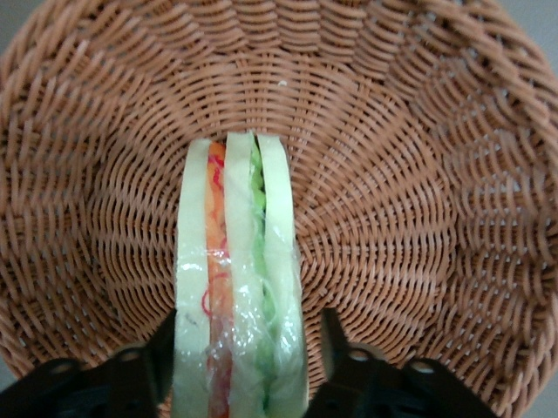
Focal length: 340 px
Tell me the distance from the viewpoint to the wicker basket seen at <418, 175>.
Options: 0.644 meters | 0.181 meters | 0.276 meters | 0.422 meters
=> 0.181 meters
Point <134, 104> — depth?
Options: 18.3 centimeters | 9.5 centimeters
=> 18.3 centimeters
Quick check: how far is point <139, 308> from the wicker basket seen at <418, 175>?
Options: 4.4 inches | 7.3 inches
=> 7.3 inches
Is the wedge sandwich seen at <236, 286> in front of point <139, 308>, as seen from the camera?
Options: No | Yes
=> Yes
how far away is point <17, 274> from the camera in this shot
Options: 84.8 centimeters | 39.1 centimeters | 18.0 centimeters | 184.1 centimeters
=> 18.0 centimeters
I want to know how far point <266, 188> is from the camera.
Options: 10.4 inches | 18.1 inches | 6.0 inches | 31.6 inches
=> 6.0 inches
